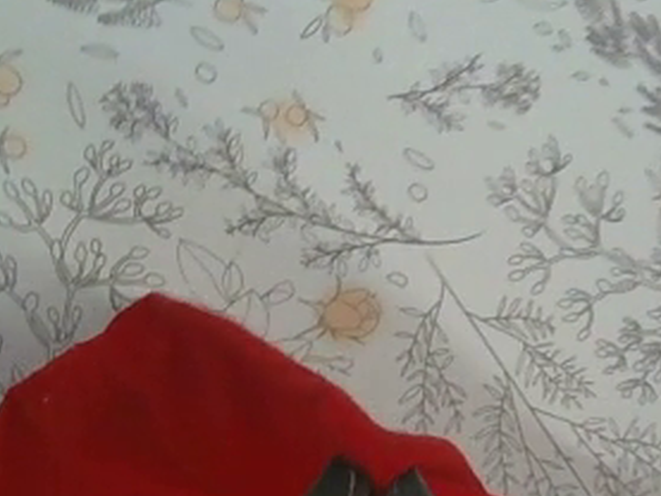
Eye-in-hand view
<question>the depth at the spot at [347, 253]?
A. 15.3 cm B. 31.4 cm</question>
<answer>B</answer>
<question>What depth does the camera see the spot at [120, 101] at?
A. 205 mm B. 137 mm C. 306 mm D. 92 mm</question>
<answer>C</answer>
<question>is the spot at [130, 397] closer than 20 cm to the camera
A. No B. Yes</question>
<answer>A</answer>
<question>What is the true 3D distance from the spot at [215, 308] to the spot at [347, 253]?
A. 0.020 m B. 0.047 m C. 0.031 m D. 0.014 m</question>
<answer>B</answer>
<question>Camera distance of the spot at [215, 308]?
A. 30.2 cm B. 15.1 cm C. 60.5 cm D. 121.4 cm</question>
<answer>A</answer>
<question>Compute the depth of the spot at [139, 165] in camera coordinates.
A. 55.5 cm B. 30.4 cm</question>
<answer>B</answer>
